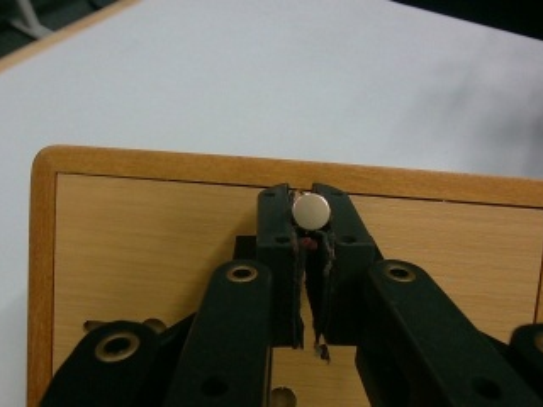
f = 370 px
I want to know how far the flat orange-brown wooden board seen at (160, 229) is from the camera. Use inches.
Roughly 4 inches from the viewpoint.

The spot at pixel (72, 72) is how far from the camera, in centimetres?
32 centimetres.

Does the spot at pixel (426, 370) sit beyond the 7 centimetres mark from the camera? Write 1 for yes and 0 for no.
0

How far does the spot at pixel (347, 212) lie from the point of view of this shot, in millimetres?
Close to 85 millimetres.

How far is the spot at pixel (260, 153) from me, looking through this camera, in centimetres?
About 27 centimetres.

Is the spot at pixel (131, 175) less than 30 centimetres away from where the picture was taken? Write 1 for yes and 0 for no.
1

